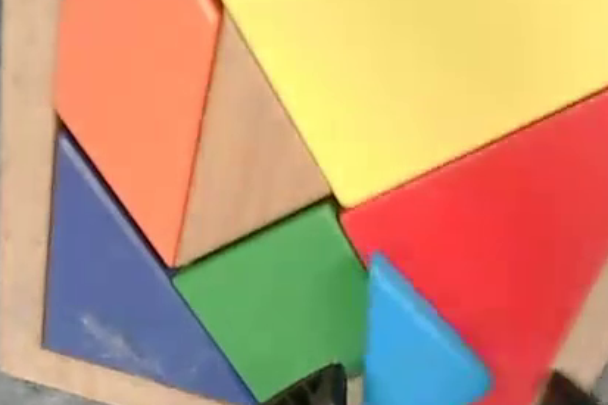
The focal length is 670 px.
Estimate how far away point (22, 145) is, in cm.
12.6
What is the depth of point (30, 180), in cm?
12.9
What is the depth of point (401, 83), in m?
0.119
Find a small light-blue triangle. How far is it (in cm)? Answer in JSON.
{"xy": [412, 358], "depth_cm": 13.3}
